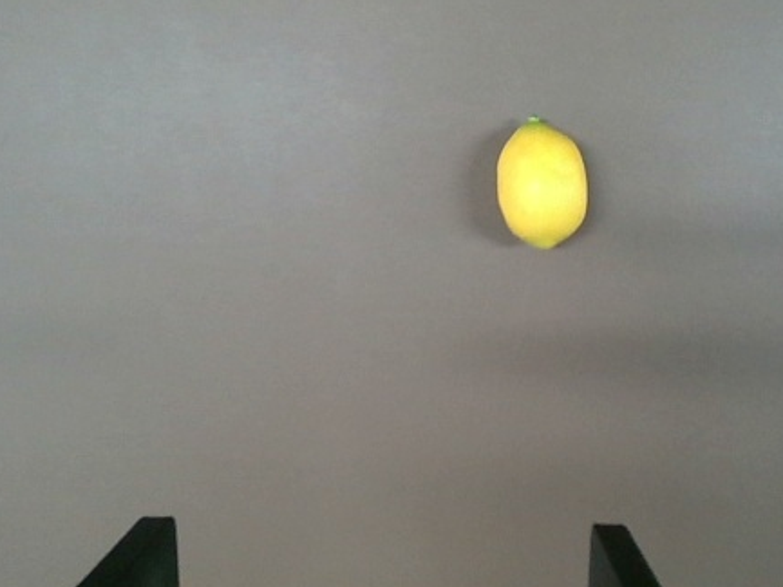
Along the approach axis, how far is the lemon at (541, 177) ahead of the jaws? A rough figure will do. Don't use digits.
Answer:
thirty-three centimetres
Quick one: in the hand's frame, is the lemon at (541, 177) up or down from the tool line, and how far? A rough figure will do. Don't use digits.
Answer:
up: eleven centimetres
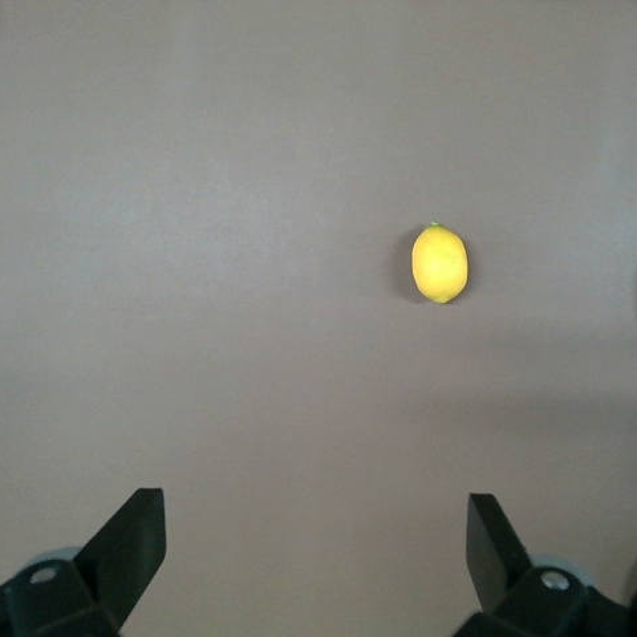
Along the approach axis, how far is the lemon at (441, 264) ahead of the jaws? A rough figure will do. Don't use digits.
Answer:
forty-two centimetres
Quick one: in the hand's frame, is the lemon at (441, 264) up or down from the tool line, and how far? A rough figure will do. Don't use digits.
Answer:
up: nine centimetres
